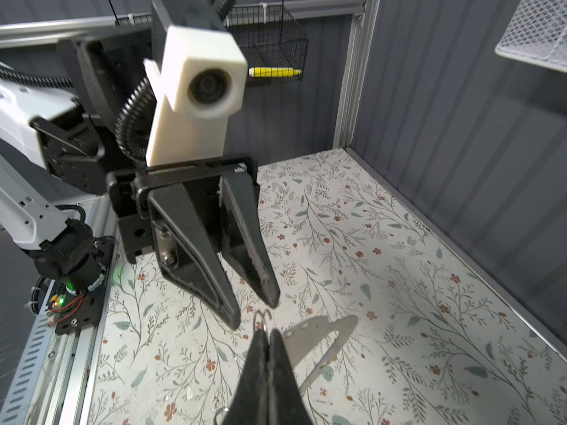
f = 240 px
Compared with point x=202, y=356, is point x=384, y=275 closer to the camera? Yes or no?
No.
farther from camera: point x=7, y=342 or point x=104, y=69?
Point x=7, y=342 is more distant.
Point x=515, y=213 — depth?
Roughly 457 mm from the viewpoint.
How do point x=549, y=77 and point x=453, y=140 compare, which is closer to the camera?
Point x=549, y=77 is nearer the lens.
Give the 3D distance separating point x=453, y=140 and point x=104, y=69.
Roughly 613 mm.
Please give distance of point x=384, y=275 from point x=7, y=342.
The distance is about 710 mm.
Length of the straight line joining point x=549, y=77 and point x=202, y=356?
Somewhere around 667 mm.
